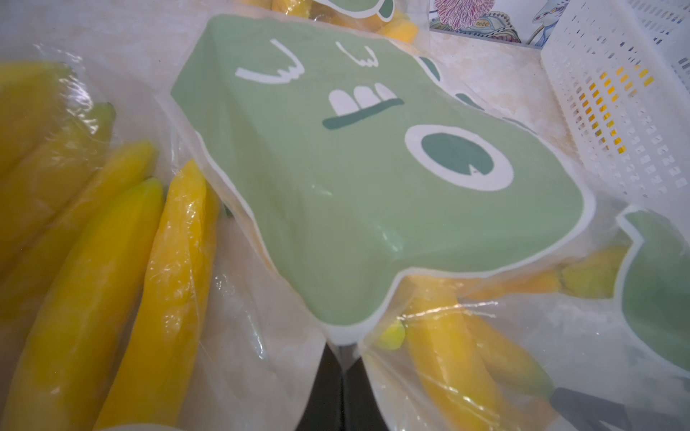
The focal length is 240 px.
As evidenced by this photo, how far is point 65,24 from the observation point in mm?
231

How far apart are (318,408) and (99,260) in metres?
0.14

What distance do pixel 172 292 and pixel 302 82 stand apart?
142mm

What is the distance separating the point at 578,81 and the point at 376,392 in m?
0.40

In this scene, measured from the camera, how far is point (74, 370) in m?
0.12

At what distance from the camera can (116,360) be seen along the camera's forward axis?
0.438 feet

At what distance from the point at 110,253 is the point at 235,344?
0.09m

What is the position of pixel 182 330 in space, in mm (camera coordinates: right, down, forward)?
(-88, 63, 133)

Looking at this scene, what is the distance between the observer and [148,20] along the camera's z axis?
0.830ft

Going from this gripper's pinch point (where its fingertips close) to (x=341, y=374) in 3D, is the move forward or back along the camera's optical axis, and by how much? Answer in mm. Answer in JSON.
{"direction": "back", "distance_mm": 23}

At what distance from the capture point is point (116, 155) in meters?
0.14

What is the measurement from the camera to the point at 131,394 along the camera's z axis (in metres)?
0.12

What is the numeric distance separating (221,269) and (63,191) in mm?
92

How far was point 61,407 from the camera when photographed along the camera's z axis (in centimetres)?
10.9

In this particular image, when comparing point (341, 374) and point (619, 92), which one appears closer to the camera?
point (341, 374)

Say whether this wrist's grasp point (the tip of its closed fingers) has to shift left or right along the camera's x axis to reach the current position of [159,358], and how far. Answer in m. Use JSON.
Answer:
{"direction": "left", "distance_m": 0.095}

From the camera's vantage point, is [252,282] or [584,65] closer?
[252,282]

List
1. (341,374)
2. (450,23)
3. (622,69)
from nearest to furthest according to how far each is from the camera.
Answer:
1. (341,374)
2. (622,69)
3. (450,23)

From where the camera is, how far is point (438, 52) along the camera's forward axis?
33.4 cm

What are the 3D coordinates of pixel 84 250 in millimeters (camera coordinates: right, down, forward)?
(-136, 20, 128)

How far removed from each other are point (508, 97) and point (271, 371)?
1.311 ft

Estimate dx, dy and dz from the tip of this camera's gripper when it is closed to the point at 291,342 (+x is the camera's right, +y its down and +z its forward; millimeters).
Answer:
(-35, 37, 75)

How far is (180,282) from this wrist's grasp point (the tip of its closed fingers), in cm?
10.2

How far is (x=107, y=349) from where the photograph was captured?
128 millimetres

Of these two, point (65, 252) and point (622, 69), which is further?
point (622, 69)

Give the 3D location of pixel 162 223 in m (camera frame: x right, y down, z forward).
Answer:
(-0.106, 0.008, 0.144)

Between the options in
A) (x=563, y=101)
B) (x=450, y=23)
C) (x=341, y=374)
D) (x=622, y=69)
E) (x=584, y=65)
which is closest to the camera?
(x=341, y=374)
